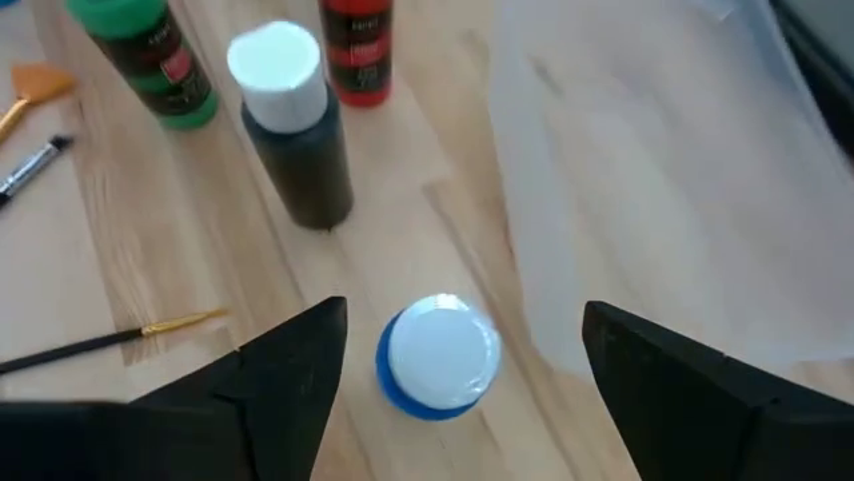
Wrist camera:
Prompt: Does the white cap @ column 274, row 52 fit in 40 mm of space side to side?
Response: yes

Prompt: Give an estimate of the distance between the white cap @ column 274, row 52 and the red bottle @ column 351, row 48.
Response: 84 mm

